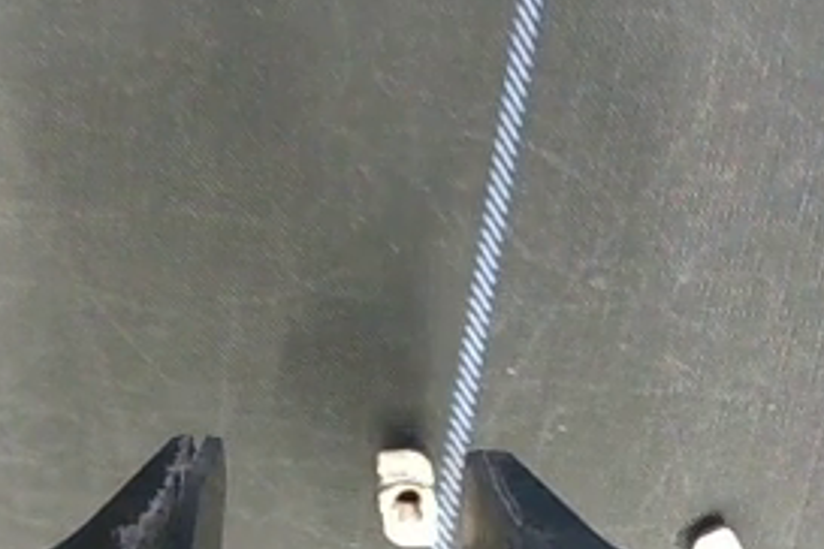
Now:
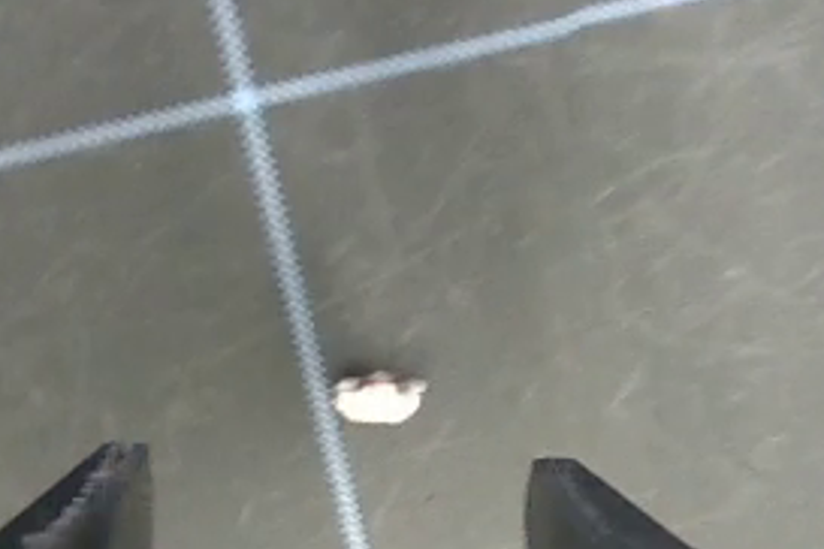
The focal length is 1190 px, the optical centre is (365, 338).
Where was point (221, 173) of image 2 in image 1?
out of view
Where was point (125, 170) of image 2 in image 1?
out of view
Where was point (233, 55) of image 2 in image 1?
out of view
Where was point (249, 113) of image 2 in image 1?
out of view
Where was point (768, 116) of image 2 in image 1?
out of view
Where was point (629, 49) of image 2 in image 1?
out of view
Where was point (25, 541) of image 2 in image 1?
on the gripper
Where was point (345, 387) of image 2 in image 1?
out of view
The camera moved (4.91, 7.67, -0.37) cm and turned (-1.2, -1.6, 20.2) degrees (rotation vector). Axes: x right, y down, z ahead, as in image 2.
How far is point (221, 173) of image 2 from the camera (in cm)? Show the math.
Same point in image 1: out of view, so can't triangulate
Depth by eye: about 19.4 cm
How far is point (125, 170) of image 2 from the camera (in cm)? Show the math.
Same point in image 1: out of view, so can't triangulate
Depth by eye: about 19.3 cm
